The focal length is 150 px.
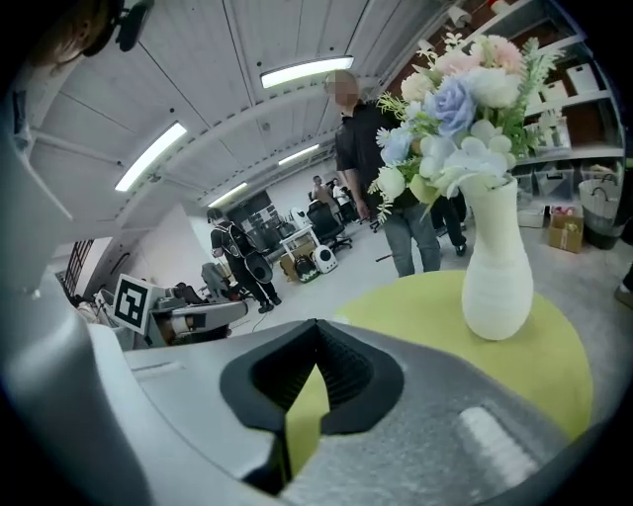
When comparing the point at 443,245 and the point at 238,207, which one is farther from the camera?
the point at 238,207

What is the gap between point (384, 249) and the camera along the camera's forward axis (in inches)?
79.95

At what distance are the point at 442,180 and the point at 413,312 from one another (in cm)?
25.7

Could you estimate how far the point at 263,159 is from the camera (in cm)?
358.8

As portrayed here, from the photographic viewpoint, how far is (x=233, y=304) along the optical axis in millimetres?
181

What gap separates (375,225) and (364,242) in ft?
2.215

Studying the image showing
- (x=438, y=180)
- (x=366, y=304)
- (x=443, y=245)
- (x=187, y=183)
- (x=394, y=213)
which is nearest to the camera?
(x=438, y=180)

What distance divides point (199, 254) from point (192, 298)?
1041 mm

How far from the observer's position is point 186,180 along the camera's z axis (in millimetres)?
2372

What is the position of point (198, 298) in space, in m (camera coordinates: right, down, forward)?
(-2.565, 1.082, 2.659)

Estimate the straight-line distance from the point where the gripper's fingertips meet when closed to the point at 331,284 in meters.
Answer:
1.863

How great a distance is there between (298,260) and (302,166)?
3.517 metres

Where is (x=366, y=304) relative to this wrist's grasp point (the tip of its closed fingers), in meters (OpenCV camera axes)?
(0.132, 0.087, 0.245)

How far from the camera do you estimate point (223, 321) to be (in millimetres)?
165

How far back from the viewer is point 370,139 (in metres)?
0.674

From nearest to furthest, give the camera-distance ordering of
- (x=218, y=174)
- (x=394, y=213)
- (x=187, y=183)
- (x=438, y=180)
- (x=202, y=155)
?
(x=438, y=180)
(x=394, y=213)
(x=202, y=155)
(x=187, y=183)
(x=218, y=174)

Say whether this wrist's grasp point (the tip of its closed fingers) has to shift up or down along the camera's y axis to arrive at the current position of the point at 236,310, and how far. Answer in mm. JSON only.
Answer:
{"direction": "down", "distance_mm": 31}

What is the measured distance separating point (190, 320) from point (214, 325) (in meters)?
0.030

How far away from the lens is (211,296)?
2.873 meters

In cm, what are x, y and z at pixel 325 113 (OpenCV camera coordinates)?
(20.7, -301.5, 262.3)

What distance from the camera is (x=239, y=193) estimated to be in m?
4.145

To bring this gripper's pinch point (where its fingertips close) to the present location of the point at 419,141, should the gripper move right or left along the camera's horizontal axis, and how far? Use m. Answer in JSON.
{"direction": "right", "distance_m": 0.103}

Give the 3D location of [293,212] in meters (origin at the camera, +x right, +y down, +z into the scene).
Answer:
(-0.396, -0.618, 2.482)

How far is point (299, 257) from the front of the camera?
7.847 feet

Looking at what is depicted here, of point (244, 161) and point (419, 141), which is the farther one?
point (244, 161)

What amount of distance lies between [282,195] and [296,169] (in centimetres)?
96.3

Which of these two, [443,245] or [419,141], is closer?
[419,141]
